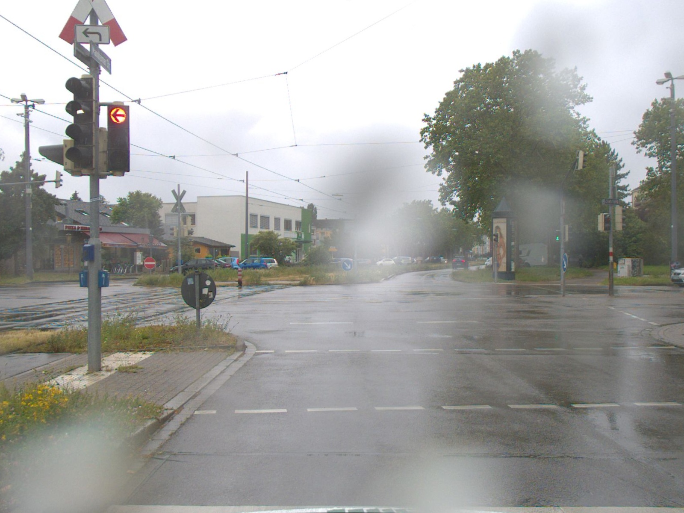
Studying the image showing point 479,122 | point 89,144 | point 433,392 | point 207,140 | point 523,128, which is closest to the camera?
point 433,392

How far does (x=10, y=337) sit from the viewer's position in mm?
12238

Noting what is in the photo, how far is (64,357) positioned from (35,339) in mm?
2321

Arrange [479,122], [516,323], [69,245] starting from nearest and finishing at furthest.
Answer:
1. [516,323]
2. [479,122]
3. [69,245]

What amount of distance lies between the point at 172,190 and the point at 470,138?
23426mm

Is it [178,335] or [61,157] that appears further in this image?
[178,335]

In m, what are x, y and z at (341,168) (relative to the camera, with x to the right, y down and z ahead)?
(0.00, -4.35, 35.84)

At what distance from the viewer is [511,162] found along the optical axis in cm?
4927

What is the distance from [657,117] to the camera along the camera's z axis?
135 ft

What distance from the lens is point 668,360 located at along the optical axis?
33.8ft

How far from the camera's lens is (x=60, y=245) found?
59711 millimetres

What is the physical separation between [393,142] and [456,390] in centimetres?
2343

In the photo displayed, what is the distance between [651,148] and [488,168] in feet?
36.5

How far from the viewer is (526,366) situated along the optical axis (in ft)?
31.5

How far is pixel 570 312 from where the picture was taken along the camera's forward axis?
58.5 feet

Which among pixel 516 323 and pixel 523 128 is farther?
pixel 523 128

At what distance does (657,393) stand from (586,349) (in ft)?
11.3

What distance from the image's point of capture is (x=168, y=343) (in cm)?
1098

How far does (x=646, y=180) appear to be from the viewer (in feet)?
148

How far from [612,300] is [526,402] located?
52.0 ft

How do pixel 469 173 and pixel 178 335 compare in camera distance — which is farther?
pixel 469 173

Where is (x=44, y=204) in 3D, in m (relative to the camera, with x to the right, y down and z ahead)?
(-21.54, -3.56, 50.14)

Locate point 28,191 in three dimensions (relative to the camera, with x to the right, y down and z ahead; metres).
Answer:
(-19.07, -3.75, 41.99)
